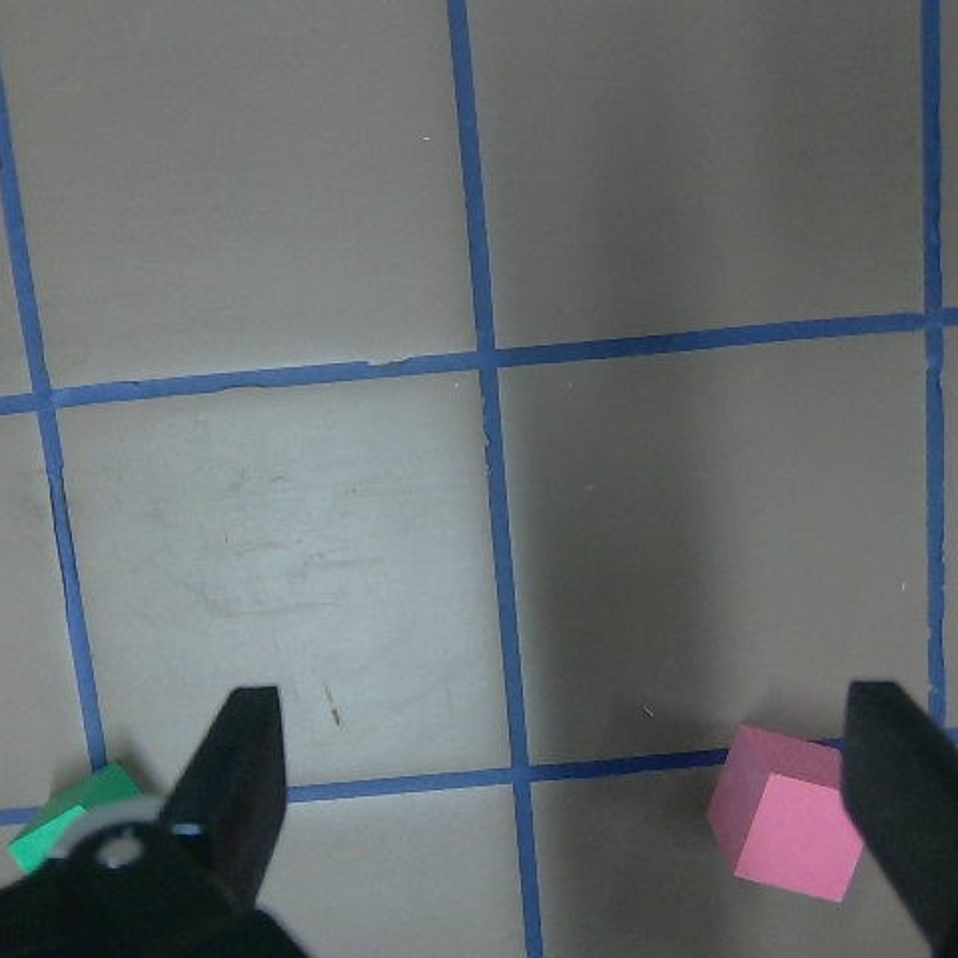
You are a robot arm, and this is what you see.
In the gripper's own coordinates, how far up or down is the pink cube @ (787, 837) from its approach axis? In mm, please. Roughly is fine. Positive means up.
Answer: -214
In the approach direction, what's the distance between the fingertips and the pink cube @ (787, 837)? In mm, please. Roughly is fine.
Answer: 292
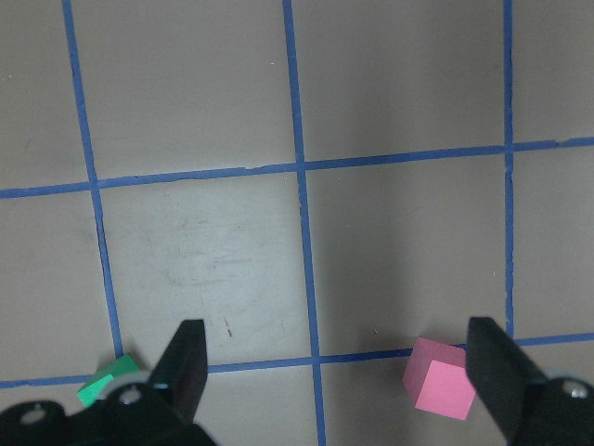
In the gripper's own coordinates, how far up or down is the pink cube @ (438, 386) from its approach axis? In mm, please. Roughly is fine. Use signs: + is up.
Answer: -209
In the approach direction, what's the distance between the fingertips and the pink cube @ (438, 386)? In mm, please. Roughly is fine.
Answer: 292
